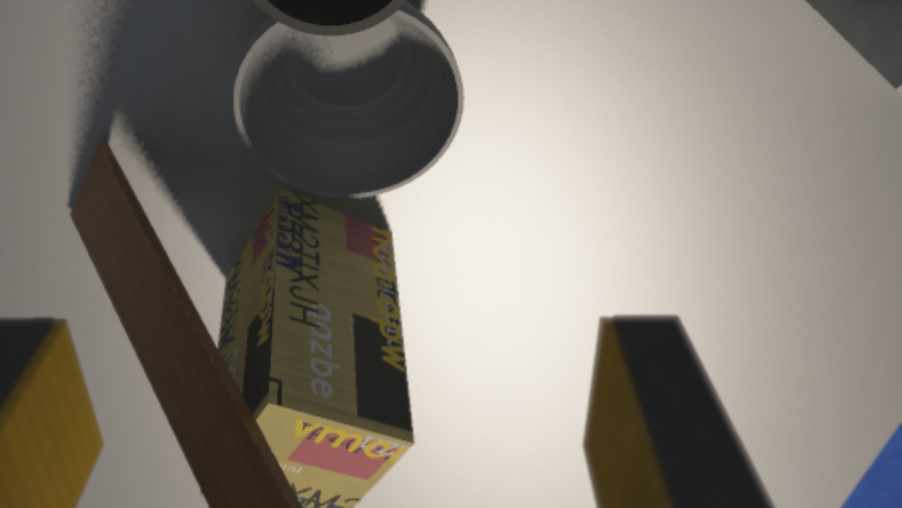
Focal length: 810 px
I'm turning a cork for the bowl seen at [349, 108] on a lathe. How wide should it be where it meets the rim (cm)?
8.3
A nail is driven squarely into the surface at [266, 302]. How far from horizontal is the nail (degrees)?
0
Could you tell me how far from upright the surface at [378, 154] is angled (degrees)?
21
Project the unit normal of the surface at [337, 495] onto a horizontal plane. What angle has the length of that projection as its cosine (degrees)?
90
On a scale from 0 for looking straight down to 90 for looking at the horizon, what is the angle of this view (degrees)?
44
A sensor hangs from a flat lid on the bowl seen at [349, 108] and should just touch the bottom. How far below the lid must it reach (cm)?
4.0
